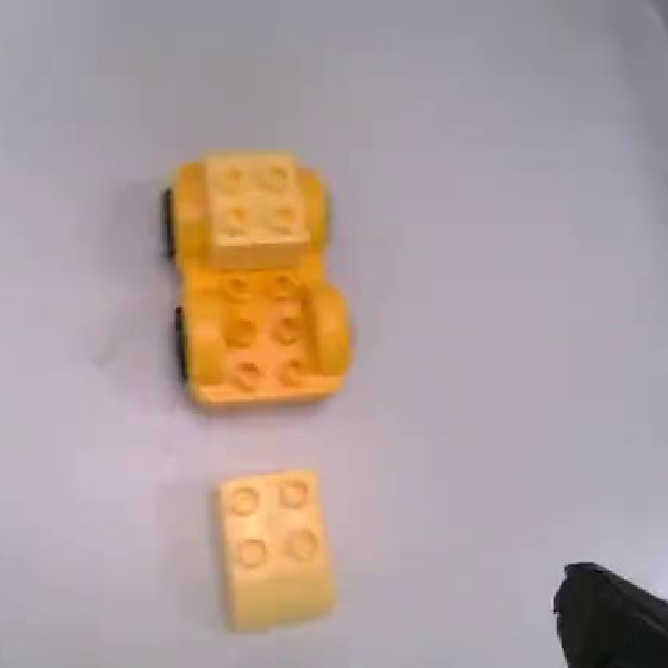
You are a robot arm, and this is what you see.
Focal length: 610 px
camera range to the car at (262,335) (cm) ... 21.2
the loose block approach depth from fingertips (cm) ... 7.8
